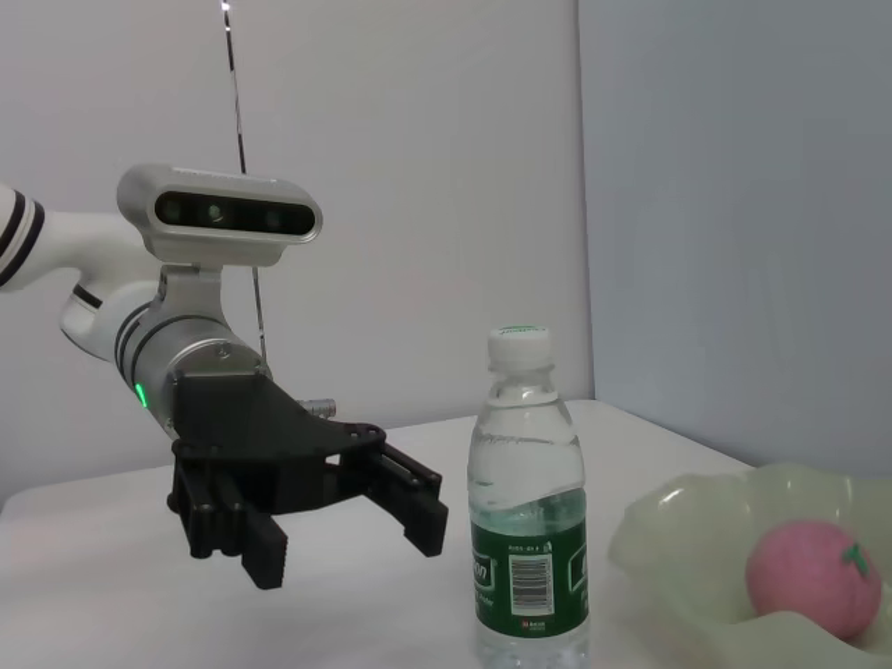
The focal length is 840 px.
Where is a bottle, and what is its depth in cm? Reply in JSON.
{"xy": [524, 463], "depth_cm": 41.2}
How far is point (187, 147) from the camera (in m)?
0.80
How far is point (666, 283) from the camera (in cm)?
80.7
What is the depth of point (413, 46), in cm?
85.5
